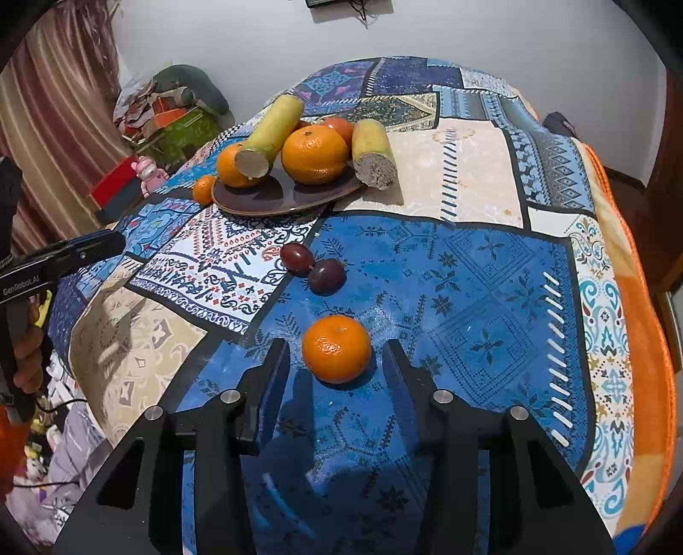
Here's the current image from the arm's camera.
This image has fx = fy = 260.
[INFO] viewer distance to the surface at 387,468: 10.0 centimetres
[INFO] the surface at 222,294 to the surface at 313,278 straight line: 7.2 centimetres
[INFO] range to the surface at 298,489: 9.6 centimetres
